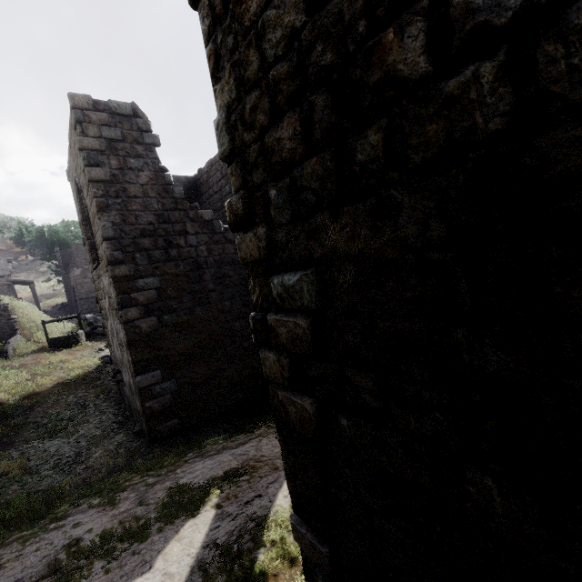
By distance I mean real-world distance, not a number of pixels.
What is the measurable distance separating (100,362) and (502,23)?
20.6m

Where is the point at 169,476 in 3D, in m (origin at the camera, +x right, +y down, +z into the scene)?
(-2.92, 4.47, 6.99)

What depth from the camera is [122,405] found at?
12.5m

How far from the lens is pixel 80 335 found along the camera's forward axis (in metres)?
19.9

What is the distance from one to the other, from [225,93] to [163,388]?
8726 mm

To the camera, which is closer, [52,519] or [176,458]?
[52,519]

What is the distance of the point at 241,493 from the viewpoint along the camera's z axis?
20.3 feet

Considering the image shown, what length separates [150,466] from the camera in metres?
7.50

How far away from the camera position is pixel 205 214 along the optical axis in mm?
10336

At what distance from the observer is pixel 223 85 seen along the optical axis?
2971mm

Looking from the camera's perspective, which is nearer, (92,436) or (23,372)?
(92,436)

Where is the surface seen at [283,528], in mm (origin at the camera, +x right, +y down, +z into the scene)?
(-137, 4226, 5172)

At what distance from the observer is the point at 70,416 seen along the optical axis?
11.8 meters

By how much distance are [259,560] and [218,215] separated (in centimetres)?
1312

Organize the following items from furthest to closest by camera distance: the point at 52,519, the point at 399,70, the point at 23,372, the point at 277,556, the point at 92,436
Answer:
the point at 23,372 → the point at 92,436 → the point at 52,519 → the point at 277,556 → the point at 399,70

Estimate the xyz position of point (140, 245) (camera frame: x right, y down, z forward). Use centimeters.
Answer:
(-467, -140, 904)

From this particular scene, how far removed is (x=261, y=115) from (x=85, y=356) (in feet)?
66.6

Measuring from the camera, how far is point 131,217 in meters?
8.92

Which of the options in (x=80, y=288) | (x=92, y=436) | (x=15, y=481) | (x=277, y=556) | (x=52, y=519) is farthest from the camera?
(x=80, y=288)

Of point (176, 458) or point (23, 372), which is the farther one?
point (23, 372)

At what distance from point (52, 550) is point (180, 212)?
867 cm

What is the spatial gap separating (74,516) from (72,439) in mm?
4866

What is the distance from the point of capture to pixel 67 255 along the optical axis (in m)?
44.4
